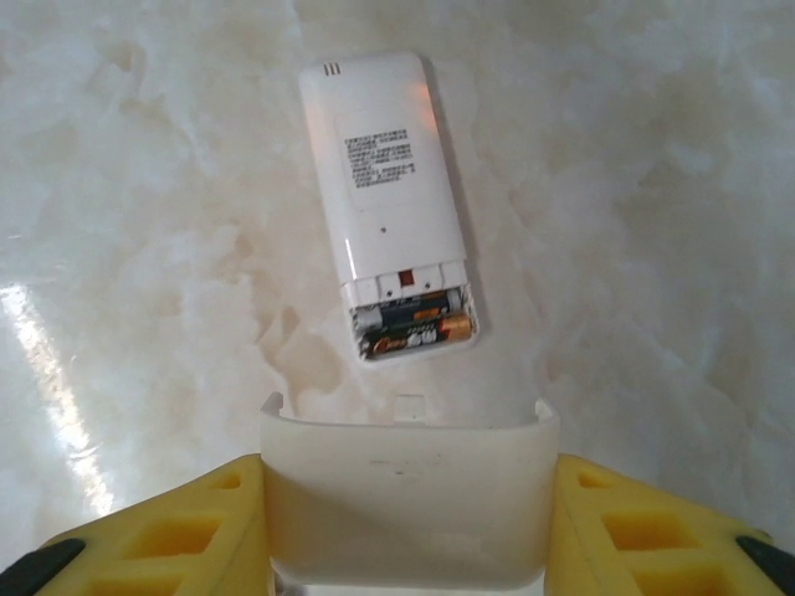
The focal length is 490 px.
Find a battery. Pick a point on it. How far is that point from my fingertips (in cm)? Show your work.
Where the fingertips would meet: pixel (401, 487), depth ≈ 9.3 cm
Battery: pixel (454, 328), depth ≈ 19.8 cm
Ahead = object depth - fingertip depth = 19.8 - 9.3 = 10.5 cm
Right of the fingertips ≈ 2.2 cm
Down from the fingertips ≈ -2.5 cm
Total distance = √(ahead² + right² + down²) = √(10.5² + 2.2² + (-2.5)²) = 11.0 cm
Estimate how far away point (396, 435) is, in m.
0.082
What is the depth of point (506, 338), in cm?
21.4
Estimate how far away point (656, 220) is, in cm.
22.8
